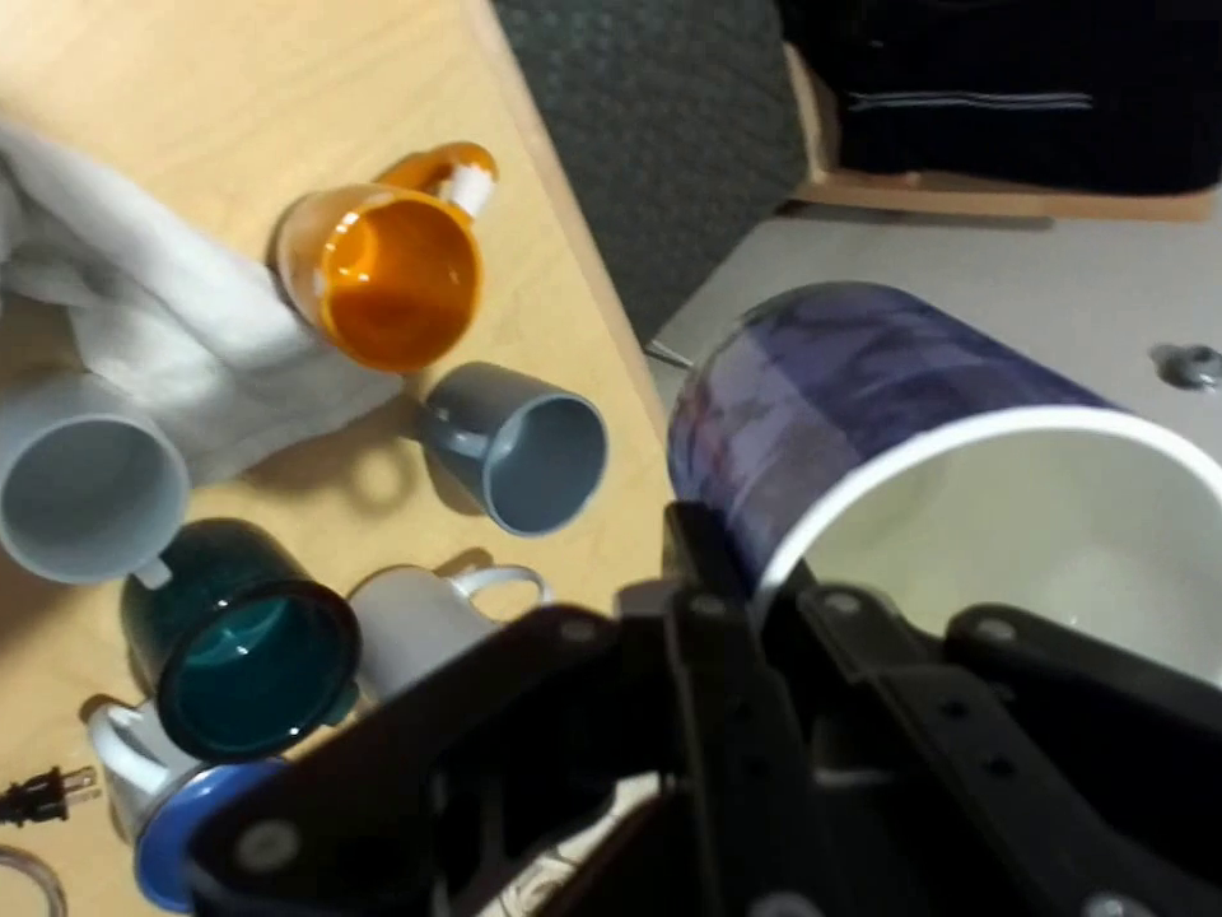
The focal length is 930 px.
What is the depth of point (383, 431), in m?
0.590
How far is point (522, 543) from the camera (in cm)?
69.6
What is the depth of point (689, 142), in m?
1.065
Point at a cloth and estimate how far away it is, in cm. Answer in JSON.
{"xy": [147, 320], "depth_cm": 44.5}
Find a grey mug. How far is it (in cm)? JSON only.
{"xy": [541, 460], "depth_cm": 60.2}
